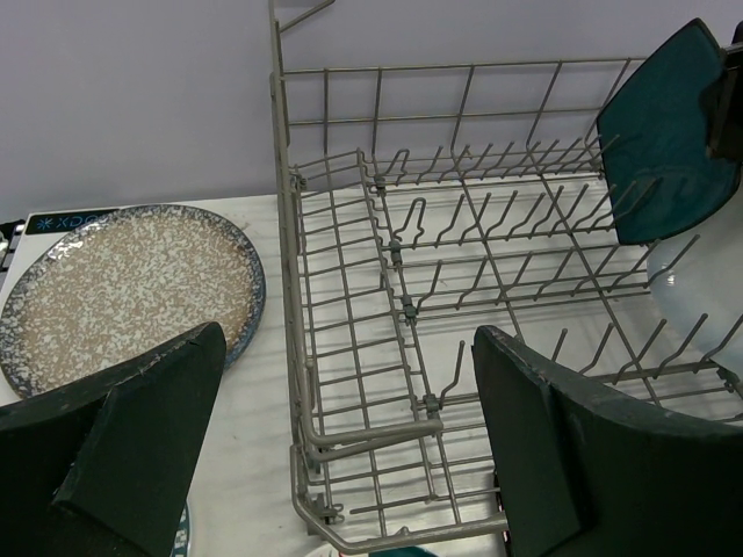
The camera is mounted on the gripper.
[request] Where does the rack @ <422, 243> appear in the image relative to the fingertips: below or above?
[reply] above
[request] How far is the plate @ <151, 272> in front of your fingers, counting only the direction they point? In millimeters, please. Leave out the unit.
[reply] 257
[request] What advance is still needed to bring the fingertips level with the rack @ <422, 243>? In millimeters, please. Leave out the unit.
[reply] 303
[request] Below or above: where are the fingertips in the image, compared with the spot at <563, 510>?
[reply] above
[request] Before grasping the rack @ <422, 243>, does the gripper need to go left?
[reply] no
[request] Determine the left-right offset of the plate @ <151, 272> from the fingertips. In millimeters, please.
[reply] left by 240
